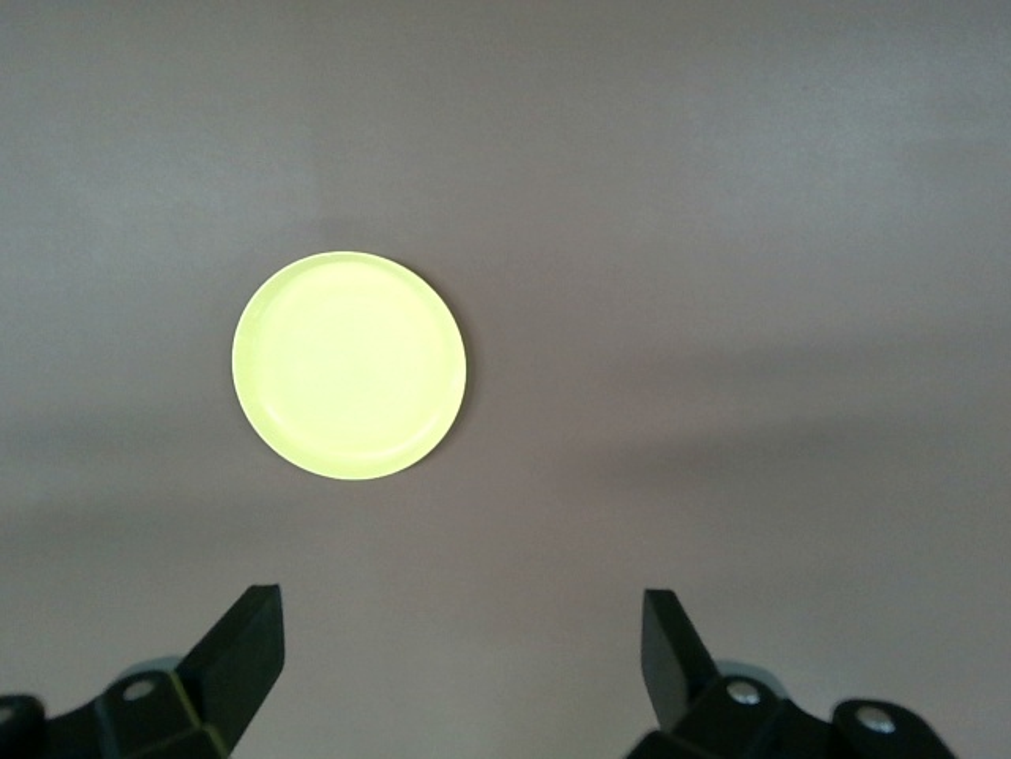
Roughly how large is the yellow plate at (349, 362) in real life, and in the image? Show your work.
Actual span: about 18.6 cm
Edge pixels: (233, 365), (465, 365)
Span in pixels = 465 - 233 = 232 px
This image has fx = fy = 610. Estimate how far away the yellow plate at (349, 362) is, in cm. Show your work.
Distance from the camera = focal length * actual span / span in pixels = 610 * 18.6 / 232 = 48.9 cm
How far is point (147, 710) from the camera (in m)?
0.100
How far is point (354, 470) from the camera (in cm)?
51.3
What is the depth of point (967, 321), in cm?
51.3
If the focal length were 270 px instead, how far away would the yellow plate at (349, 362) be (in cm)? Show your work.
Distance from the camera = focal length * actual span / span in pixels = 270 * 18.6 / 232 = 21.6 cm
